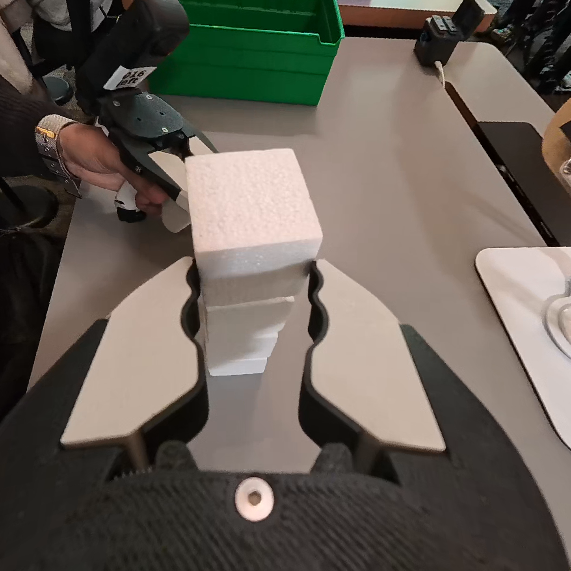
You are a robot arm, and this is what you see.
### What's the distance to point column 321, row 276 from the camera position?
118 millimeters

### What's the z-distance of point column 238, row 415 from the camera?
275 millimeters

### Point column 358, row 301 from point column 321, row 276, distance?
18 millimeters

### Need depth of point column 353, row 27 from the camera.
673 millimeters

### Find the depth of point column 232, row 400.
280 millimeters

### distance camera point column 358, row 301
106 millimeters

